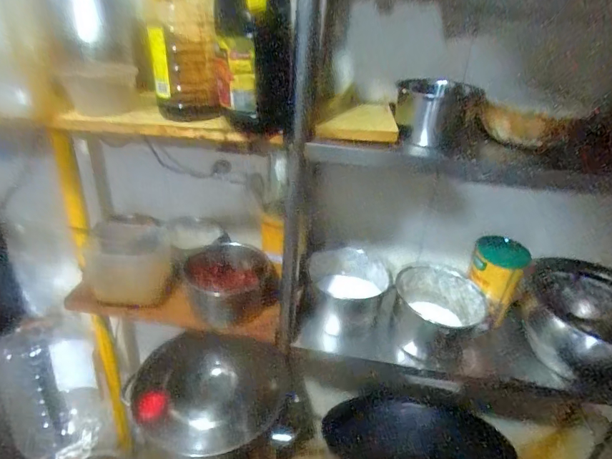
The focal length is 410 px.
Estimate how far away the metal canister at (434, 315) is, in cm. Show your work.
Endpoints: (438, 265), (438, 367)
True span ≈ 21.7 cm
Span in pixels = 367 - 265 = 102 px
Depth = focal length · true span / span in pixels = 410 · 21.7 / 102 = 87.2 cm
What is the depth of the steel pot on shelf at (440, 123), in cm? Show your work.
Endpoints: (396, 98), (485, 98)
True span ≈ 15.0 cm
Span in pixels = 485 - 396 = 89 px
Depth = focal length · true span / span in pixels = 410 · 15.0 / 89 = 69.1 cm
